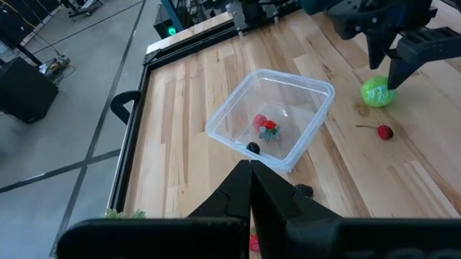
Question: In 3D, how far are the fingertips from the bright green ball seen at (x=378, y=96)?
1: 61.9 centimetres
2: 33.9 centimetres
3: 113.0 centimetres
Answer: 2

Question: In 3D, how far are the fingertips from the red strawberry seen at (x=260, y=119)?
1: 34.2 centimetres
2: 24.4 centimetres
Answer: 1

